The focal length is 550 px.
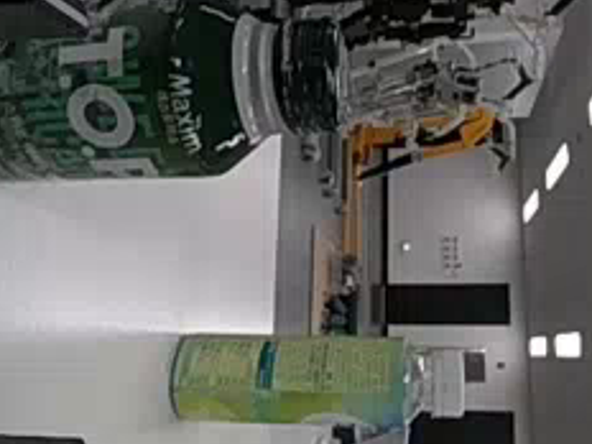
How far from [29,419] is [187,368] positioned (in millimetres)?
125

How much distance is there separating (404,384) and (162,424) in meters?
0.151

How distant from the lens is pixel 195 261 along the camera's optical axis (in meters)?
0.398

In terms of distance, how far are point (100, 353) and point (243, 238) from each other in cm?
23.0

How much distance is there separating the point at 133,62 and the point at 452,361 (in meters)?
0.249

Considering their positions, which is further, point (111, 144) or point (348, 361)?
point (348, 361)

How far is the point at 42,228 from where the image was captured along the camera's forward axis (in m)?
0.245

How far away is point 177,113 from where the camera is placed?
175mm

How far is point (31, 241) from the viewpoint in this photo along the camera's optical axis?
239 mm

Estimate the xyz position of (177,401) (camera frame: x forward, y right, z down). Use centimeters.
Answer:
(35.2, -7.3, 11.3)

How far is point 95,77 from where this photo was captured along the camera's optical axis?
176 millimetres

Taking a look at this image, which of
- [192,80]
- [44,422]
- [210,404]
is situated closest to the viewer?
[192,80]

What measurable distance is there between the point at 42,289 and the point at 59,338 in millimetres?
25

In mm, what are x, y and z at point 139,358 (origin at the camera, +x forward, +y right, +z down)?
(320, -87, 77)

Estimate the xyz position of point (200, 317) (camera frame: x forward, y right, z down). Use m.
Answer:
(0.405, -0.068, 0.069)

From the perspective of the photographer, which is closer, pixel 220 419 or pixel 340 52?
pixel 340 52

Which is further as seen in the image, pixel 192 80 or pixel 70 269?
pixel 70 269

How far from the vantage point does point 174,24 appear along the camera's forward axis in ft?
0.567

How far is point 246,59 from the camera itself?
0.179 m

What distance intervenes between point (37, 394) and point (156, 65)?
0.152 meters

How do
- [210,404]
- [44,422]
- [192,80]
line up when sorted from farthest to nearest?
[210,404], [44,422], [192,80]

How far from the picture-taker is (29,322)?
0.773 feet

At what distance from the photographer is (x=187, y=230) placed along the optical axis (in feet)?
1.279
